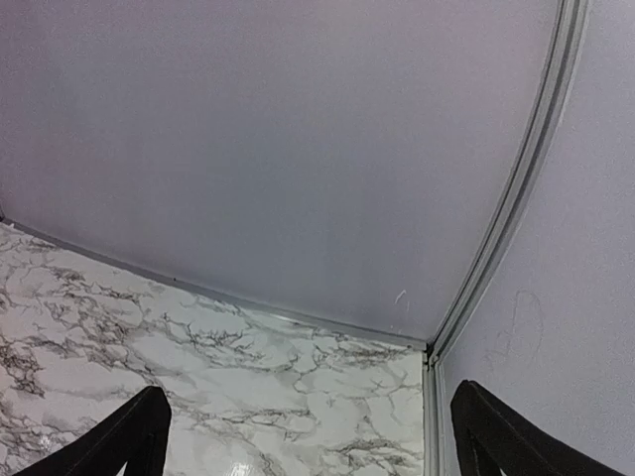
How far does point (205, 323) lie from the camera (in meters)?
0.564

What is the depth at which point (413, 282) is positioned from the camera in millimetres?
557

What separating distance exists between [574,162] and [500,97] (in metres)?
0.135

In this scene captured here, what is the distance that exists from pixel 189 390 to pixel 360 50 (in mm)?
528

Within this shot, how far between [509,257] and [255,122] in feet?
1.385

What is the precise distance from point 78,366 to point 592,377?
2.154 feet

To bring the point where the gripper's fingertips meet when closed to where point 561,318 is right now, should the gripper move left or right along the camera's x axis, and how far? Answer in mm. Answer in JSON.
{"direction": "right", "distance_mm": 270}

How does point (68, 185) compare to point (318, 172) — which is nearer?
point (318, 172)

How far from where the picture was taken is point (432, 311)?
0.579m

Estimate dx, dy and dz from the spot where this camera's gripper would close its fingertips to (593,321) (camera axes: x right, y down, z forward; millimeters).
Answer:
(268, 30, 145)

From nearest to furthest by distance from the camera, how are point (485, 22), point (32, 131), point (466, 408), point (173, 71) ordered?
point (466, 408) < point (485, 22) < point (173, 71) < point (32, 131)

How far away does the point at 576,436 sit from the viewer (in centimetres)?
20.5

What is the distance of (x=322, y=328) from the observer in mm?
599

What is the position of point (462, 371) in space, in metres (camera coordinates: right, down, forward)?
(0.253, 0.224, 0.497)

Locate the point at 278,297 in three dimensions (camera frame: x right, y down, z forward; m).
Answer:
(-0.058, 0.116, 0.626)

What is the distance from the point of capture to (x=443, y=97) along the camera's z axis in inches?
15.98

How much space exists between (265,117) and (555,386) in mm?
494

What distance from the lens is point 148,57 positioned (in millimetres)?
443

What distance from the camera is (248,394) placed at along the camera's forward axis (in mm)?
460

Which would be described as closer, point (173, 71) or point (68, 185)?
point (173, 71)

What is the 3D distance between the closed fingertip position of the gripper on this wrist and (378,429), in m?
0.422

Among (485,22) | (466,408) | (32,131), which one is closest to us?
(466,408)

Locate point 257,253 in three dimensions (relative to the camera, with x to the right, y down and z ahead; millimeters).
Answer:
(-89, 31, 584)

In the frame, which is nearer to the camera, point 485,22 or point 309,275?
point 485,22

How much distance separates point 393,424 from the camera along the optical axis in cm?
44.3

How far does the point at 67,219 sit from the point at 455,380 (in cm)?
85.4

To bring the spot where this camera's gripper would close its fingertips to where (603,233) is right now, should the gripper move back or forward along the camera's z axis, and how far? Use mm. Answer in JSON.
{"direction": "forward", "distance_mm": 156}
